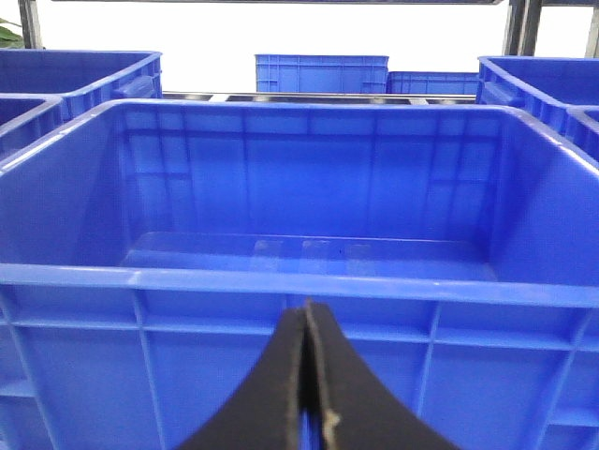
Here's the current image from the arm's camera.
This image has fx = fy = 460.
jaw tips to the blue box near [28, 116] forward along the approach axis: 34.3 centimetres
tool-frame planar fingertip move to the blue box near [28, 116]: left: 25.9 centimetres, up: 0.3 centimetres
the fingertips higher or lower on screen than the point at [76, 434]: higher
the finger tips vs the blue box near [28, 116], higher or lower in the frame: lower
